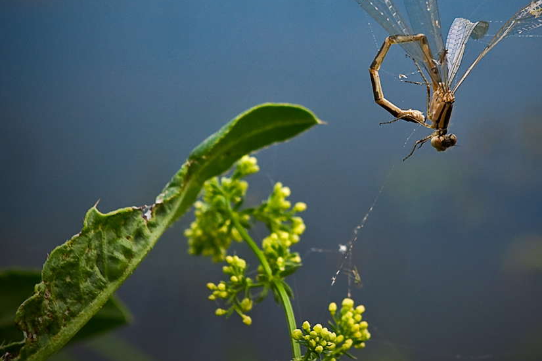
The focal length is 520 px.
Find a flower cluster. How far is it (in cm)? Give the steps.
Position in the image: (234, 227)
Edges: (237, 161), (250, 323)
Apparent span = sqrt((250 - 237)^2 + (323 - 161)^2) = 163 px
Actual span: about 2.1 cm
Depth = focal length * actual span / apparent span = 520 * 2.1 / 163 = 6.7 cm
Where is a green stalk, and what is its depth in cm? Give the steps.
Position in the image: (275, 283)
Edges: (230, 208), (300, 358)
Apparent span = sqrt((300 - 230)^2 + (358 - 208)^2) = 166 px
Actual span: about 2.1 cm
Depth = focal length * actual span / apparent span = 520 * 2.1 / 166 = 6.6 cm
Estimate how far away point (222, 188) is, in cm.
6.8
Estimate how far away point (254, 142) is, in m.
0.06
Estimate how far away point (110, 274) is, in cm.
5.1
